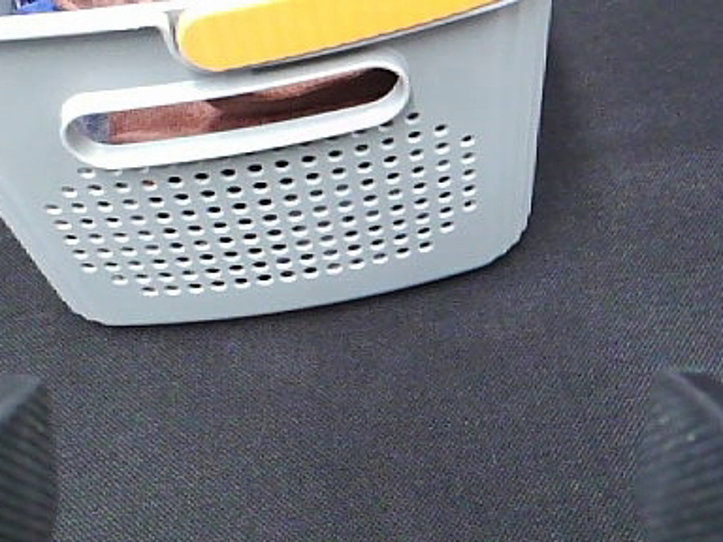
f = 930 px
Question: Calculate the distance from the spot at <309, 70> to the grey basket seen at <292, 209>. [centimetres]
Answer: Just about 8.2 centimetres.

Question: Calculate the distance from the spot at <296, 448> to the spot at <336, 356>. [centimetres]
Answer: Just about 4.6 centimetres.

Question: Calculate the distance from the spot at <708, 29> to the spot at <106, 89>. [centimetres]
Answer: Just about 35.9 centimetres.

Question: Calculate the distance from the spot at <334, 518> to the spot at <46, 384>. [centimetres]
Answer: Just about 15.0 centimetres.

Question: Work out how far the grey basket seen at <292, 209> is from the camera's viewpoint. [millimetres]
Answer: Roughly 370 millimetres.

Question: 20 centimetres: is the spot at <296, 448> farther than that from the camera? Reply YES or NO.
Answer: YES.

